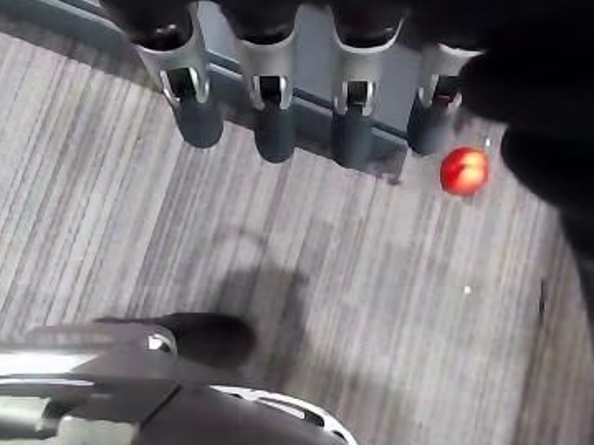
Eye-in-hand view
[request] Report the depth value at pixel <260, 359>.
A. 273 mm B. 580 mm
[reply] B
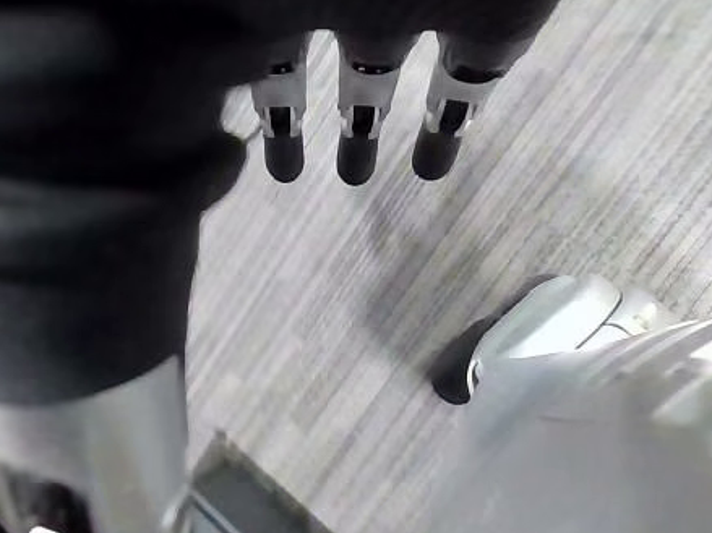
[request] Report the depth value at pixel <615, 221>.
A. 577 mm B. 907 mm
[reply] A
